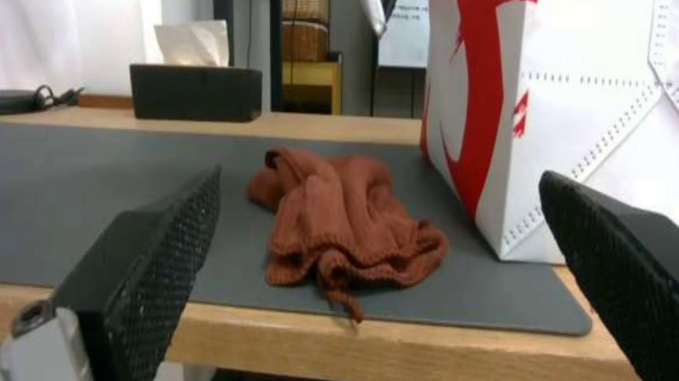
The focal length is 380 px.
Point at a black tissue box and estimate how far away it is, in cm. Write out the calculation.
Position in the image: (169, 92)
Edges: (132, 91), (260, 95)
Apparent size = sqrt((260 - 132)**2 + (95 - 91)**2) = 128 px
Real size ~ 24.9 cm
Distance from the camera = focal length * real size / apparent size = 380 * 24.9 / 128 = 73.9 cm
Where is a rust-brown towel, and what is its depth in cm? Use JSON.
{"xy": [341, 230], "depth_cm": 24.8}
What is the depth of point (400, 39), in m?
2.230
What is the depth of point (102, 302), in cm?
6.8
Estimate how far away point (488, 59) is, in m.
0.293
